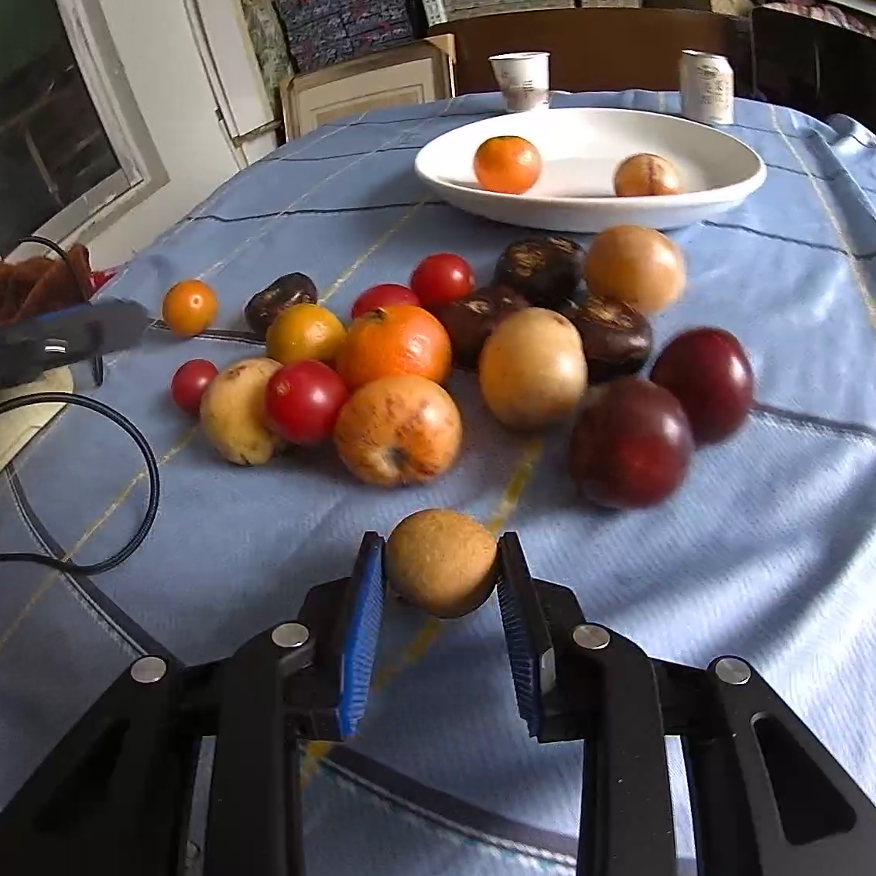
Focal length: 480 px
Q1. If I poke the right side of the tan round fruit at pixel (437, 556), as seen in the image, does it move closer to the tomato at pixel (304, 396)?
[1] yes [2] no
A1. 1

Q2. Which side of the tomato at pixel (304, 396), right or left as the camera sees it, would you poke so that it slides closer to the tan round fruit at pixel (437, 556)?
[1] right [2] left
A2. 2

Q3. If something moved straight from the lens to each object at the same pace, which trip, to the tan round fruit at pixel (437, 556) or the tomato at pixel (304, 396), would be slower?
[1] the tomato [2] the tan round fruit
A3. 1

